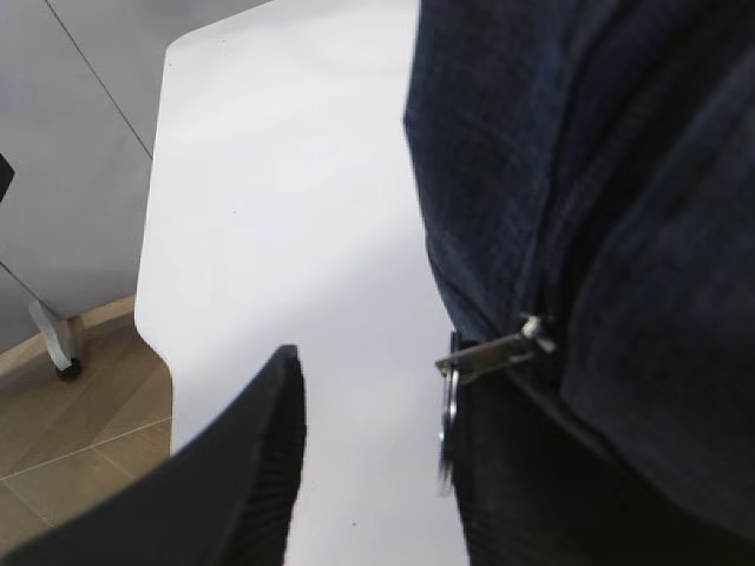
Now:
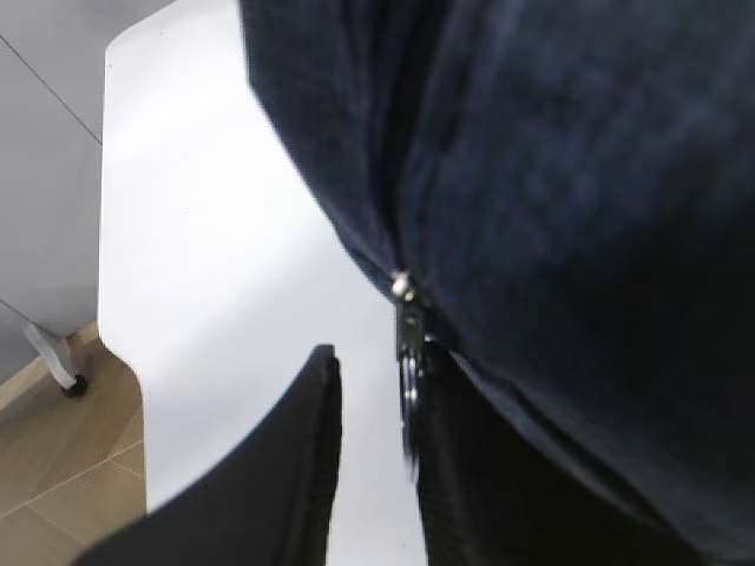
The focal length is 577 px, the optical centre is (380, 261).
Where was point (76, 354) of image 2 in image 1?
[75, 337]
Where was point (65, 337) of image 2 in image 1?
[67, 319]
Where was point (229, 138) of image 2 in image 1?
[283, 151]
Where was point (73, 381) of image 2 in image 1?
[69, 363]
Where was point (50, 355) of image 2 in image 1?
[49, 334]
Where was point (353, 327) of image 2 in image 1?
[393, 354]
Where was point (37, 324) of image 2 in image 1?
[41, 301]
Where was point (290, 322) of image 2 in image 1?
[329, 340]
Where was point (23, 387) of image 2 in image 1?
[17, 361]
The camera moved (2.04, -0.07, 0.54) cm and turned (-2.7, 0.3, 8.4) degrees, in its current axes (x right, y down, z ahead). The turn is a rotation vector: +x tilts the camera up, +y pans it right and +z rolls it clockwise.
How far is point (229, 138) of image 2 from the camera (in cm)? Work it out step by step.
Same point in image 1: (283, 151)
Lens distortion: small
With the camera's turn undone = (283, 151) rotated by (2.7, -0.3, -8.4) degrees = (262, 138)
Parallax in x = 262 - 229 = 33 px
Pixels from centre = 262 - 380 = -118 px
Depth = (focal length * move right - pixels from centre * move ahead) / parallax = (577 * 2.04 - (-118) * 0.54) / 33 = (1177.08 - (-63.72)) / 33 = 1240.8 / 33 = 37.6 cm
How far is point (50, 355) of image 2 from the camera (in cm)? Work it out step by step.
Same point in image 1: (49, 334)
Lens distortion: small
With the camera's turn undone = (49, 334) rotated by (2.7, -0.3, -8.4) degrees = (59, 354)
Parallax in x = 59 - 50 = 9 px, too small to triangulate
Estimated depth ≈ 137.6 cm
